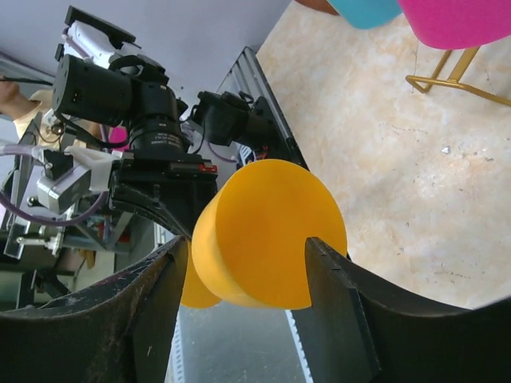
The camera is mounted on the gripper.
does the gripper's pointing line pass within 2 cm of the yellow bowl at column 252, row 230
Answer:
Yes
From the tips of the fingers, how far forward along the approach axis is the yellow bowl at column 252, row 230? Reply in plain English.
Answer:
The yellow bowl at column 252, row 230: 0.8 cm.
